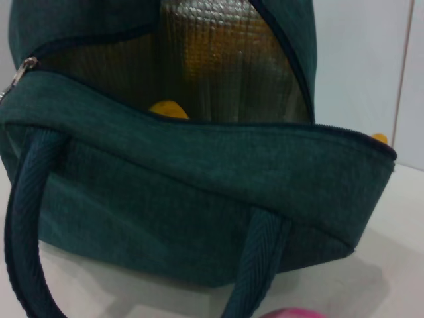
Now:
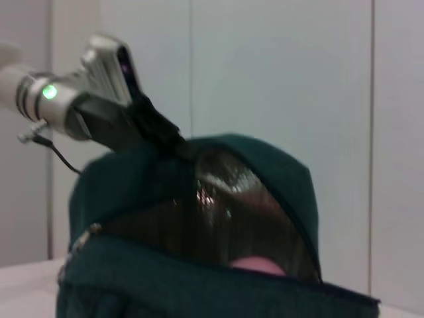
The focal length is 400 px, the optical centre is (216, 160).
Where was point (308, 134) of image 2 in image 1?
out of view
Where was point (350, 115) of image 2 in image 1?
out of view
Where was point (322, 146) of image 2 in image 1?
out of view
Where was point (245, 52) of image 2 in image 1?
out of view
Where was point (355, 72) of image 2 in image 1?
out of view
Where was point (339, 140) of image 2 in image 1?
out of view
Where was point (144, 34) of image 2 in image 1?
out of view
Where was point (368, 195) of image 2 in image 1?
[400, 31]
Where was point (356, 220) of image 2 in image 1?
[382, 65]
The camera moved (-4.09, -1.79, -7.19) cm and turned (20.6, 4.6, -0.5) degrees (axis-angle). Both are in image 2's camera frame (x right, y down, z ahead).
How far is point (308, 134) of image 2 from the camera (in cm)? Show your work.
Same point in image 1: out of view, so can't triangulate
Estimated depth ~ 57.2 cm
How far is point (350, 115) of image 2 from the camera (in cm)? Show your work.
Same point in image 1: out of view, so can't triangulate
Estimated depth ~ 52.6 cm
